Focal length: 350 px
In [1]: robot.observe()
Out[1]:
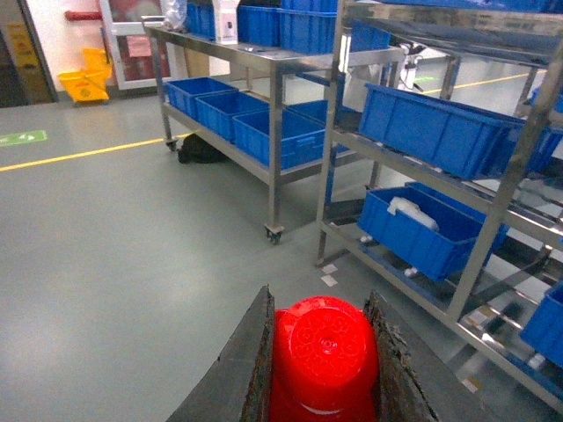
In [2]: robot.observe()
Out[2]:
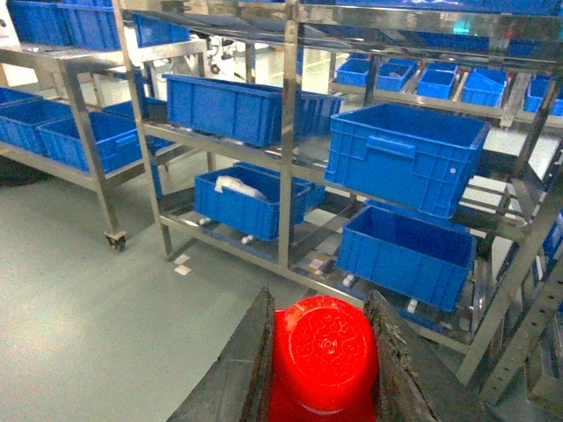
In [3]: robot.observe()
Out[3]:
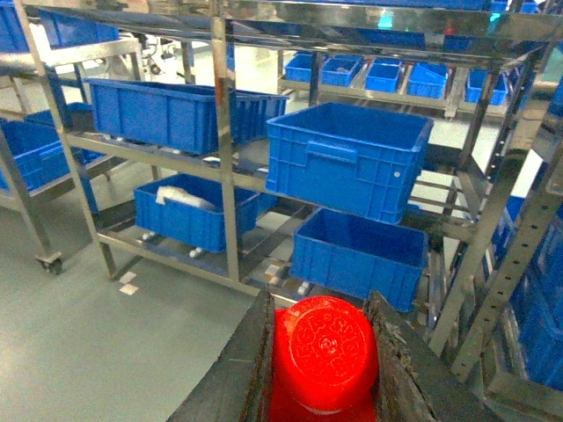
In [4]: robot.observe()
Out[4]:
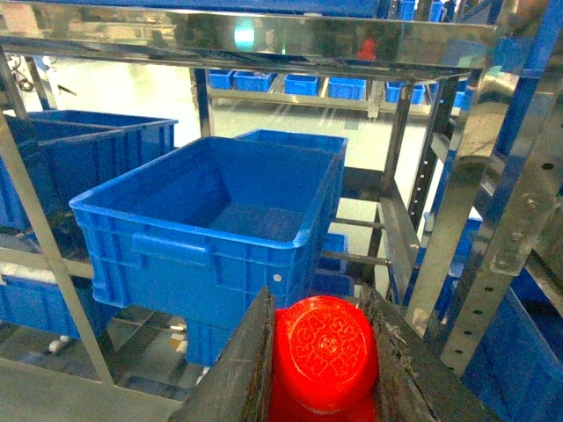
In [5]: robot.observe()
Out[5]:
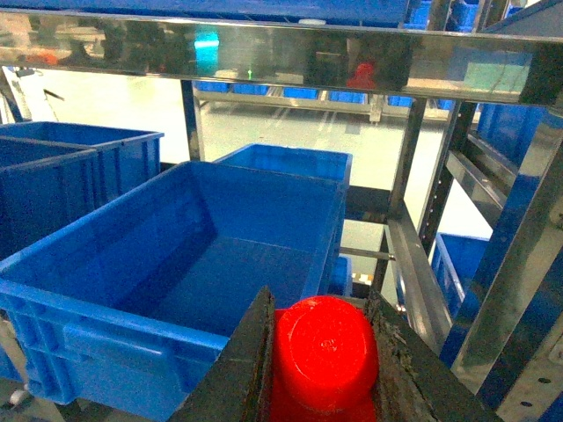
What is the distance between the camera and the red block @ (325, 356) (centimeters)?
8.0 centimeters

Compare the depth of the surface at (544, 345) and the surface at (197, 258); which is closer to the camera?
the surface at (544, 345)

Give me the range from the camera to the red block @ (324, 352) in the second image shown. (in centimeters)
8.1 centimeters

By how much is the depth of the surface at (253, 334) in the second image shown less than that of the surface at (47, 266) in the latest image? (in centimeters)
33.3 centimeters

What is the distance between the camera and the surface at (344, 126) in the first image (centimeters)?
134.6 centimeters

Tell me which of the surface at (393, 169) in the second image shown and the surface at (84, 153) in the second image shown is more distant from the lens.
the surface at (84, 153) in the second image shown

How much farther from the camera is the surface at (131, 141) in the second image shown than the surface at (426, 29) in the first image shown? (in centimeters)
63.8 centimeters

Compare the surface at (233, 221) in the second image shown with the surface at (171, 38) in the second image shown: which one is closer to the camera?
the surface at (233, 221) in the second image shown

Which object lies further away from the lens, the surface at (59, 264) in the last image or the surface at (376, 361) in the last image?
the surface at (59, 264) in the last image

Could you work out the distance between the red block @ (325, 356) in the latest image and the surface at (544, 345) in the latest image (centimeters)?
43.7 centimeters

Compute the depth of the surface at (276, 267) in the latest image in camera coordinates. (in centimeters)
68.3 centimeters

